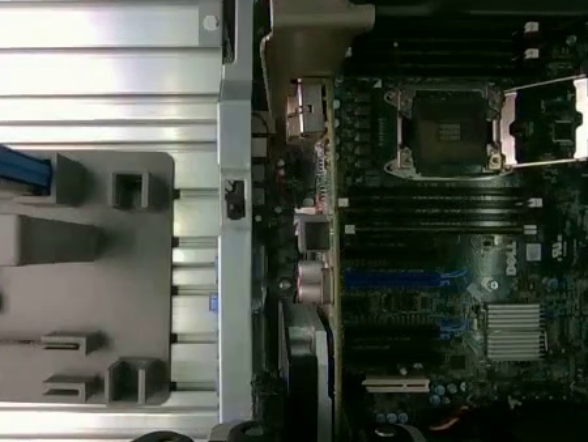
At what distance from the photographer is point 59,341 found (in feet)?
1.277

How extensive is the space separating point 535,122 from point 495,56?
6.1 centimetres

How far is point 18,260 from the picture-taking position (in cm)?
27.9

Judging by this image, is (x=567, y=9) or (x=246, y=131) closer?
(x=246, y=131)

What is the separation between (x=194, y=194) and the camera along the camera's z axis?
1.397ft

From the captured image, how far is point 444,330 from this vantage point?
0.403 meters

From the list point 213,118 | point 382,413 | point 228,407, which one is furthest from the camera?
point 213,118

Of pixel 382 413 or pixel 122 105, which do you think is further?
pixel 122 105

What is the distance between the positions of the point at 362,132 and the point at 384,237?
0.274 ft

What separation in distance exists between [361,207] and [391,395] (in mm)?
150

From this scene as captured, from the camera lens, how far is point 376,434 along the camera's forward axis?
0.109m

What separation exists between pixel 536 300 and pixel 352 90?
222 mm

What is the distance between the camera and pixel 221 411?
9.90 inches

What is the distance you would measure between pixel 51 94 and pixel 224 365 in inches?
11.88

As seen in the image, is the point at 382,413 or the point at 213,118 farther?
the point at 213,118

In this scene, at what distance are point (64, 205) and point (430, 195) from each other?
0.953 ft

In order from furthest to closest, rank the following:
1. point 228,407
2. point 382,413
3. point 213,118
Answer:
point 213,118
point 382,413
point 228,407

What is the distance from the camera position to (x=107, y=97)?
16.89 inches

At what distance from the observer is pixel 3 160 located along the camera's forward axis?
316 millimetres

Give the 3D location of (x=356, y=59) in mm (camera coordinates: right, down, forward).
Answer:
(49, -127, 412)

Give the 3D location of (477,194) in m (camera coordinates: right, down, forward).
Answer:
(0.145, -0.021, 0.410)

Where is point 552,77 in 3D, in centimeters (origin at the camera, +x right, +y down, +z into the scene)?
(20.6, -11.4, 41.7)

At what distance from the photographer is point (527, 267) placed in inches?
16.17
